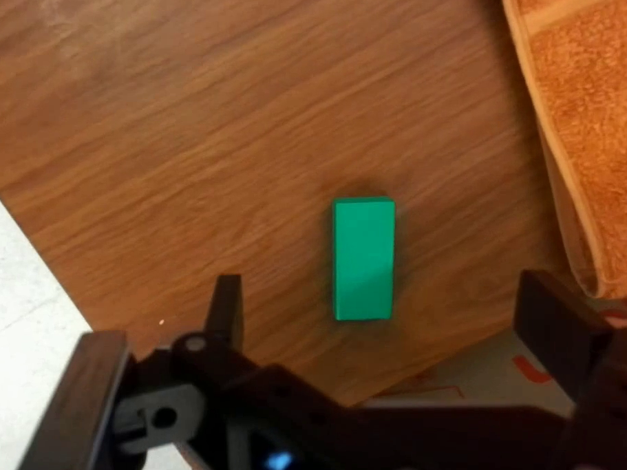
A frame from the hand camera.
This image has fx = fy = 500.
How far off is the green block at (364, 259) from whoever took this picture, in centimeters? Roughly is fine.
About 26 centimeters from the camera.
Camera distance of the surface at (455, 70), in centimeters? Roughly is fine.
It's about 25 centimeters away.
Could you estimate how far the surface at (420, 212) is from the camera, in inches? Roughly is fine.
11 inches.
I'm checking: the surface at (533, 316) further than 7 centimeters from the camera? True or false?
true
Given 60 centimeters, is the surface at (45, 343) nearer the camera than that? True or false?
false
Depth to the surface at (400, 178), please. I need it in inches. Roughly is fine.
The camera is 10 inches from the surface at (400, 178).
